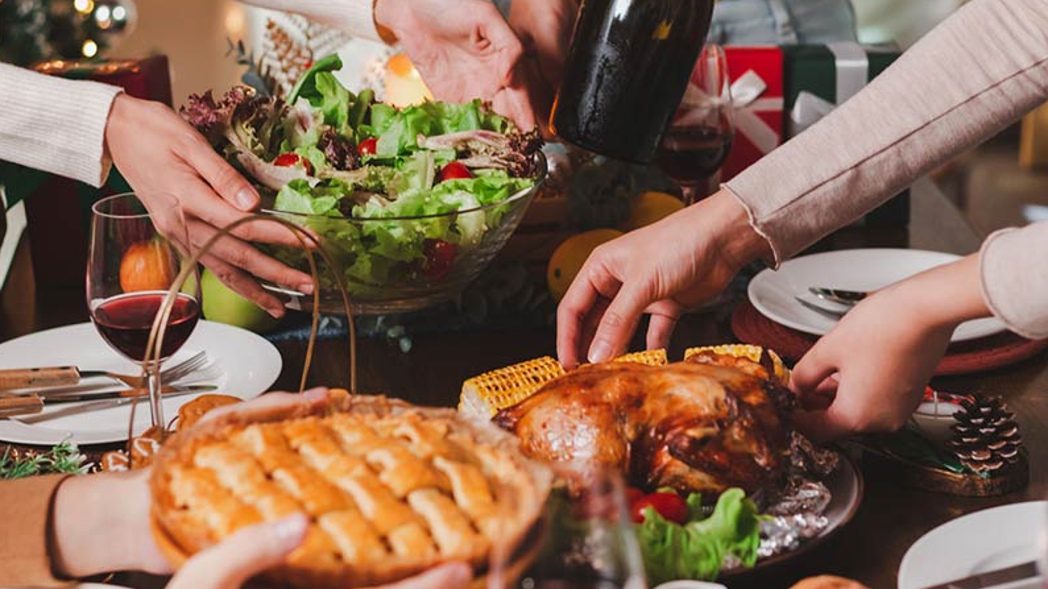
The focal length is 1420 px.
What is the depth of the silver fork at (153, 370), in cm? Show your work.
Opposite edges: (87, 378), (209, 359)
Real size ~ 14.0 cm
Size in the image = sqrt((209 - 87)**2 + (378 - 359)**2) = 123 px
Depth = focal length * real size / size in the image = 1420 * 14.0 / 123 = 161.6 cm
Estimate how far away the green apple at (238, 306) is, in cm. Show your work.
Opposite edges: (201, 274), (275, 326)
Real size ~ 11.8 cm
Size in the image = sqrt((275 - 201)**2 + (326 - 274)**2) = 90 px
Depth = focal length * real size / size in the image = 1420 * 11.8 / 90 = 186.2 cm
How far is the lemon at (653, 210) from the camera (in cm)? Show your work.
Opposite edges: (628, 228), (685, 203)
Real size ~ 8.7 cm
Size in the image = sqrt((685 - 628)**2 + (228 - 203)**2) = 62 px
Depth = focal length * real size / size in the image = 1420 * 8.7 / 62 = 199.3 cm
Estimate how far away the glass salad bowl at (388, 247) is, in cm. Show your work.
Opposite edges: (272, 213), (538, 181)
Real size ~ 30.6 cm
Size in the image = sqrt((538 - 272)**2 + (213 - 181)**2) = 268 px
Depth = focal length * real size / size in the image = 1420 * 30.6 / 268 = 162.1 cm
